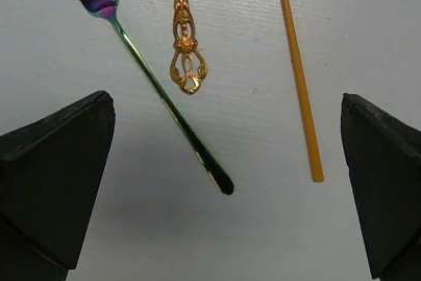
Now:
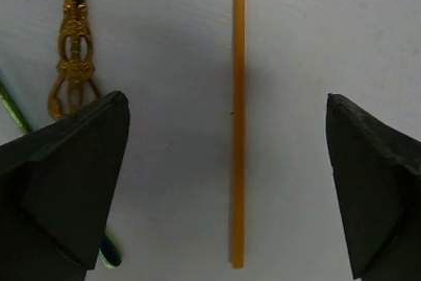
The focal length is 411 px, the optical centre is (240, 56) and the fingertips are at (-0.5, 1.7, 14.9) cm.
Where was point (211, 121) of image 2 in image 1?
[278, 69]
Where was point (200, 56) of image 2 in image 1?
[263, 24]
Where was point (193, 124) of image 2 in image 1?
[267, 73]
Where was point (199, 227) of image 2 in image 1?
[285, 152]
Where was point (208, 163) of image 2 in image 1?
[282, 100]
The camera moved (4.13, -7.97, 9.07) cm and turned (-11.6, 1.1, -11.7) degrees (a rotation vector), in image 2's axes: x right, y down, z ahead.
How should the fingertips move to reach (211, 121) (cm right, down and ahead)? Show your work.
In image 1: (278, 69)
Lens distortion: small
Without the rotation = (278, 69) rotated by (11.6, -1.1, 11.7) degrees = (276, -7)
Disparity in y = -7 - 121 = -128 px
Pixels from centre = -7 - 56 = -63 px
Depth = (focal length * move down - pixels from centre * move ahead) / disparity = (411 * (-7.97) - (-63) * 9.07) / (-128) = (-3275.67 - (-571.41)) / (-128) = -2704.26 / (-128) = 21.1 cm
Right of the camera = (x - centre x) * depth / focal length = (211 - 240) * 21.1 / 411 = -1.5 cm
Down from the camera = (y - centre y) * depth / focal length = (121 - 56) * 21.1 / 411 = 3.3 cm
From the fingertips = (right, down, depth) - fingertips = (-1.5, 3.3, 21.1) - (-0.5, 1.7, 14.9) = (-1.0, 1.6, 6.2) cm
Would the fingertips close on that exact spot? no
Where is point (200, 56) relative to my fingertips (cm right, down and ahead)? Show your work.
In image 1: (263, 24)
Lens distortion: small
Without the rotation = (263, 24) rotated by (11.6, -1.1, 11.7) degrees = (271, -57)
Disparity in y = -57 - 56 = -113 px
Pixels from centre = -57 - 56 = -113 px
Depth = (focal length * move down - pixels from centre * move ahead) / disparity = (411 * (-7.97) - (-113) * 9.07) / (-113) = (-3275.67 - (-1024.91)) / (-113) = -2250.76 / (-113) = 19.9 cm
Right of the camera = (x - centre x) * depth / focal length = (200 - 240) * 19.9 / 411 = -1.9 cm
Down from the camera = (y - centre y) * depth / focal length = (56 - 56) * 19.9 / 411 = 0.0 cm
From the fingertips = (right, down, depth) - fingertips = (-1.9, 0.0, 19.9) - (-0.5, 1.7, 14.9) = (-1.4, -1.7, 5.0) cm
Would the fingertips close on that exact spot? no
